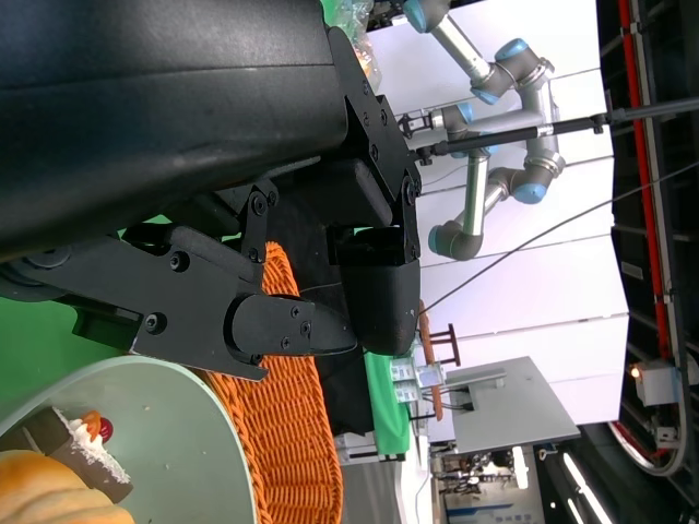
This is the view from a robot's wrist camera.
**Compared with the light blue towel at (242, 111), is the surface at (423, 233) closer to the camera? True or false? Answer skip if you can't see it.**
skip

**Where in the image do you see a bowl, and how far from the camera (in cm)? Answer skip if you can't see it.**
(165, 438), 25 centimeters

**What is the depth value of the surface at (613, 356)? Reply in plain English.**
The camera sees the surface at (613, 356) at a depth of 212 centimeters.

